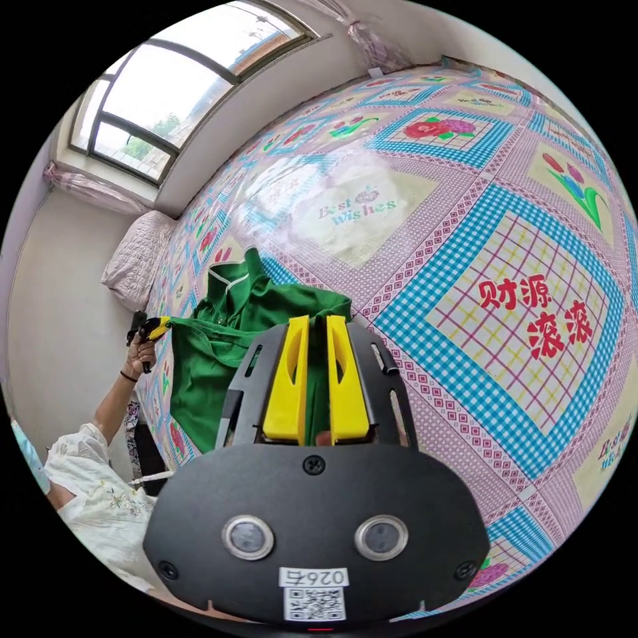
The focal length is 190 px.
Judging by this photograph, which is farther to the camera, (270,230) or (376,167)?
(270,230)

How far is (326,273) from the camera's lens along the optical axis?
253mm

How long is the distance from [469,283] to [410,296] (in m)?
0.065

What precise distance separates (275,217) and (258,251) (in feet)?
0.285

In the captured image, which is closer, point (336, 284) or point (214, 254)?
point (336, 284)

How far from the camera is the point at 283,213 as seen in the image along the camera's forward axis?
356 millimetres

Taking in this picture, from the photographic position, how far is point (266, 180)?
0.469m

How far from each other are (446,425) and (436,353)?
0.069 m

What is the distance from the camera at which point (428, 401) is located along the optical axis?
14.9cm

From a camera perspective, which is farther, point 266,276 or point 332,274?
point 266,276

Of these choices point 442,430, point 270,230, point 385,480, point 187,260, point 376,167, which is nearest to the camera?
point 385,480

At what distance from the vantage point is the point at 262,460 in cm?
4.5

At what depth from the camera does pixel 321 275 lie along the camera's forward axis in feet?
0.846

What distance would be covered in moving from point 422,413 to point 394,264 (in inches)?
6.35

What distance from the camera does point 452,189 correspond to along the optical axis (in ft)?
0.559

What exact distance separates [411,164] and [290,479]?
1.220 feet

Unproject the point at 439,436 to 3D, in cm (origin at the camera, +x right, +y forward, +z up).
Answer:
(11.1, 13.4, -10.6)

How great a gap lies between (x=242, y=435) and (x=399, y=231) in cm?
24.7

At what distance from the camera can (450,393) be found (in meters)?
0.139

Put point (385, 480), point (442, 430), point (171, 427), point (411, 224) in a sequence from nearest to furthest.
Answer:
point (385, 480) < point (442, 430) < point (411, 224) < point (171, 427)

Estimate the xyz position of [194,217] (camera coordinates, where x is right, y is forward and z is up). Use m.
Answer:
(-0.866, 0.988, 0.717)

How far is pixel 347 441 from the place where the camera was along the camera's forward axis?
59 mm

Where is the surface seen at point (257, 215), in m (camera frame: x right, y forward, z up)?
(-0.164, 0.423, 0.276)
